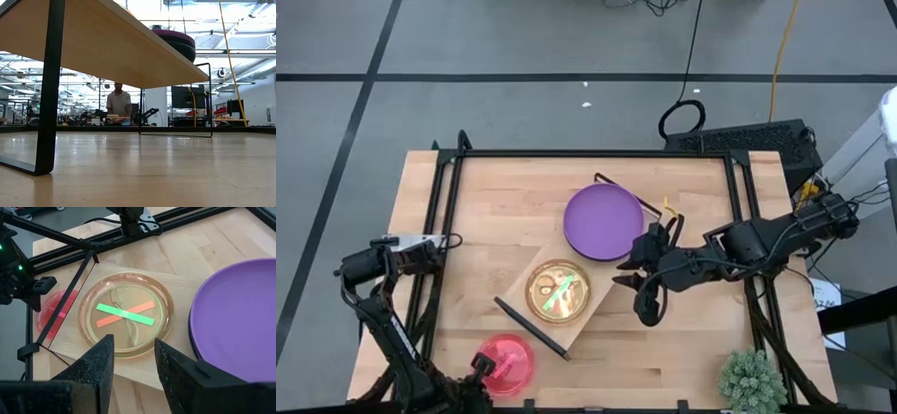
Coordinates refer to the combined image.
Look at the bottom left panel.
Q1. Tool tip moves 5 inches along its heading. Still short of the green plate at (126,314) afterwards? Format: JSON
A1. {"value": true}

